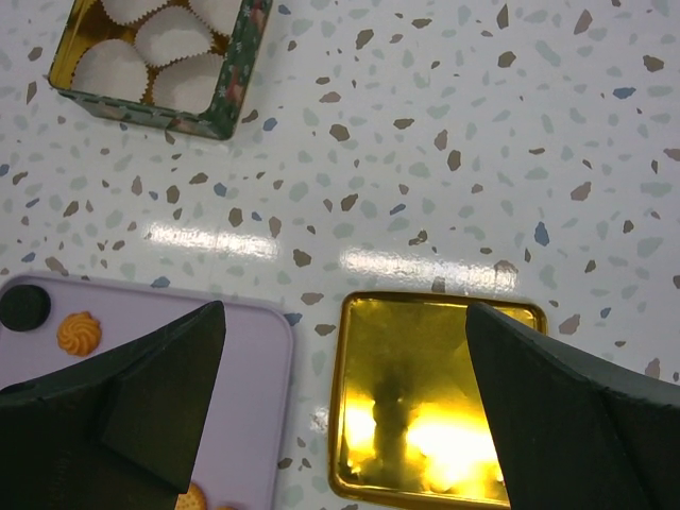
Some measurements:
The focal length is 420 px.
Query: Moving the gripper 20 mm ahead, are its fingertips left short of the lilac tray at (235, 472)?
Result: no
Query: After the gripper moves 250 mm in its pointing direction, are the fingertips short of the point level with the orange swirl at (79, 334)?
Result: no
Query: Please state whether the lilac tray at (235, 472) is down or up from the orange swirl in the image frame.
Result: down
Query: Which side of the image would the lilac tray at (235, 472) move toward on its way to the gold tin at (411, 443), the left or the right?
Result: right
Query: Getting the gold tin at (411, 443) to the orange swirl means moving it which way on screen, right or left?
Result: left
